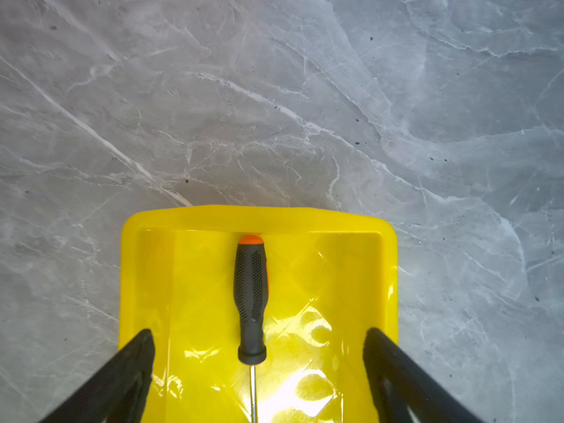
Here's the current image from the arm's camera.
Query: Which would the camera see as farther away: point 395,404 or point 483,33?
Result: Point 483,33 is more distant.
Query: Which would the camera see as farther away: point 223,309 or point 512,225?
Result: Point 512,225 is more distant.
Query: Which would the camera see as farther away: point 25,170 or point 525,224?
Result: Point 525,224 is more distant.
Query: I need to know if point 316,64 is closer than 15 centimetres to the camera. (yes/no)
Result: no
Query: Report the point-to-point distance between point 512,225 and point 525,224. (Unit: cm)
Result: approx 1.3 centimetres
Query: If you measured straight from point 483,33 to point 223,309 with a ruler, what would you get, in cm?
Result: Approximately 37.5 centimetres.
